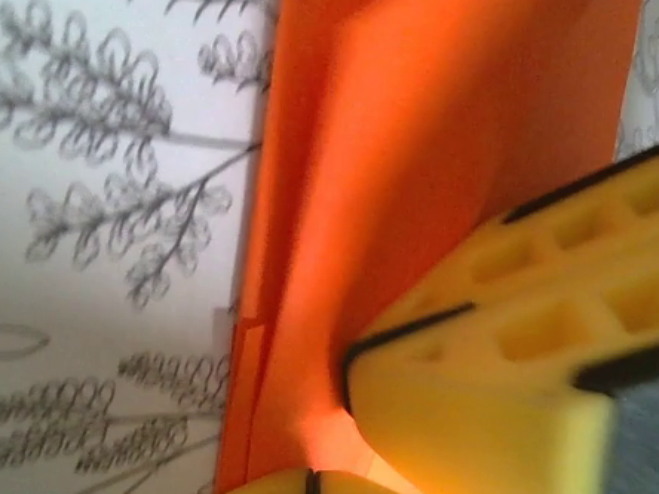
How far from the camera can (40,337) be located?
0.062m

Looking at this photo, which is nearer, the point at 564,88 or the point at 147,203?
the point at 147,203

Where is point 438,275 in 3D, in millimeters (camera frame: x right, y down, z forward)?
(18, 5, 97)

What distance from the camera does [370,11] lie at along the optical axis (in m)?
0.081

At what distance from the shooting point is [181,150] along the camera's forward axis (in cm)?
7.0

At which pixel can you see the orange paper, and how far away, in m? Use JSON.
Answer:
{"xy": [441, 155], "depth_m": 0.095}

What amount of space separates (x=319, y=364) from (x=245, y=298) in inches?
0.65

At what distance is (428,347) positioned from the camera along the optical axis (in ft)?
0.266

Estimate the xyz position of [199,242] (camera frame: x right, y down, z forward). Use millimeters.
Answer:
(-17, -1, 73)

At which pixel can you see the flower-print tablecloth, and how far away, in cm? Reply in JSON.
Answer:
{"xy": [12, 304], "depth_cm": 6.0}

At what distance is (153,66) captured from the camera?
66 millimetres

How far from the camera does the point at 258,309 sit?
0.079 m

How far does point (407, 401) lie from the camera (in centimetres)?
7.9

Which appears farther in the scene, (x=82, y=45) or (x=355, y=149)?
(x=355, y=149)

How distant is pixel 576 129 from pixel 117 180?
0.315 feet

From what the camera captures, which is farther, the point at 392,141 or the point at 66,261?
the point at 392,141

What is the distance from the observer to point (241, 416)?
81mm
